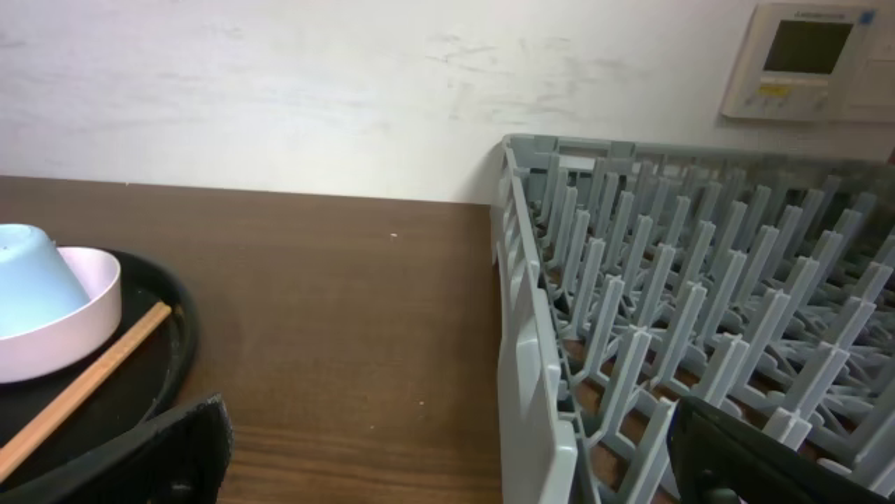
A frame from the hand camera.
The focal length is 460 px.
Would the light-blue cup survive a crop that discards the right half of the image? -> Yes
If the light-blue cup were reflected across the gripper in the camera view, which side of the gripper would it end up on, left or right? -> Right
